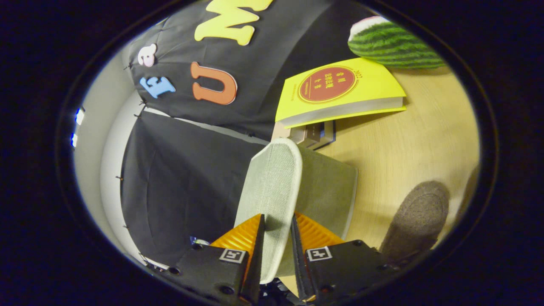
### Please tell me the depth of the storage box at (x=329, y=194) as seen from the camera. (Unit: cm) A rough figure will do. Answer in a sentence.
The distance from the camera to the storage box at (x=329, y=194) is 17 cm.

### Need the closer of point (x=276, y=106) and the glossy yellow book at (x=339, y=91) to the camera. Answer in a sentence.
Depth-wise, of point (x=276, y=106) and the glossy yellow book at (x=339, y=91), the nearer is the glossy yellow book at (x=339, y=91).

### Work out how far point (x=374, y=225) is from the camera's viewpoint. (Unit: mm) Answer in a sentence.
Point (x=374, y=225) appears at a camera distance of 144 mm.

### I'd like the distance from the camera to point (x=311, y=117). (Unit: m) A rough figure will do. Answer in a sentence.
The distance from the camera to point (x=311, y=117) is 0.26 m.

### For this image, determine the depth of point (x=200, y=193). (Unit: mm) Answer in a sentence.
In this image, the depth of point (x=200, y=193) is roughly 996 mm.

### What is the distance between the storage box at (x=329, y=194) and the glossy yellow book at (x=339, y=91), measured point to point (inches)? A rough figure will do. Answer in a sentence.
The real-world distance between the storage box at (x=329, y=194) and the glossy yellow book at (x=339, y=91) is approximately 8 in.

